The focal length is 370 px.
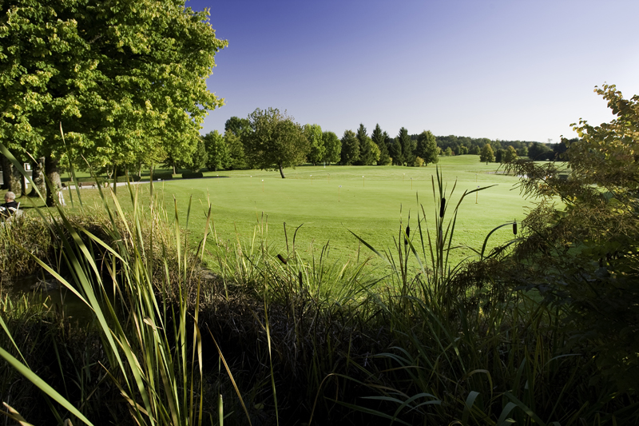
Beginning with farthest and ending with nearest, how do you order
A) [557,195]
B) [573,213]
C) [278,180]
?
[278,180] > [557,195] > [573,213]

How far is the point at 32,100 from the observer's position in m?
11.4

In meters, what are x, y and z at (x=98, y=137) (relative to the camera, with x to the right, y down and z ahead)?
(-7.71, -2.62, 12.84)

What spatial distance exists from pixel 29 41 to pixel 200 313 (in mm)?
13345

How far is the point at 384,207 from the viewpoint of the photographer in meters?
13.2

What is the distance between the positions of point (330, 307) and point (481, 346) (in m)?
1.23

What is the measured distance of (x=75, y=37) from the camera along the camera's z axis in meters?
11.9

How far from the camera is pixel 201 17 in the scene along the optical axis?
53.0 ft

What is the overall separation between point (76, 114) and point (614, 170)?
46.3 feet

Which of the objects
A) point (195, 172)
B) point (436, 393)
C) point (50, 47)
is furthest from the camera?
point (195, 172)

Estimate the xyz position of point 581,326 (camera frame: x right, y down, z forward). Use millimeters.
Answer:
(1166, 506, 1640)

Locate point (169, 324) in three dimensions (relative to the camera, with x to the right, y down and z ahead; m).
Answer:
(-1.44, 1.07, 3.53)

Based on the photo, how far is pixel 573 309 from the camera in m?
1.62

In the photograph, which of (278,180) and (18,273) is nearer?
(18,273)

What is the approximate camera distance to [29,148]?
1206 cm

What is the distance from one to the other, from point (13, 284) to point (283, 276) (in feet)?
12.6

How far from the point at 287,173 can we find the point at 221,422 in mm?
45259

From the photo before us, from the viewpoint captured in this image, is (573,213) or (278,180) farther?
(278,180)

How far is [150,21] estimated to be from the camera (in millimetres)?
13695

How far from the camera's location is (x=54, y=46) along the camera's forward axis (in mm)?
11547

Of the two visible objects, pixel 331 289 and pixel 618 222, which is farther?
pixel 331 289

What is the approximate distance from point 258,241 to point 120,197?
8.26 m

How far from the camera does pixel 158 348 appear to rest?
4.49 feet
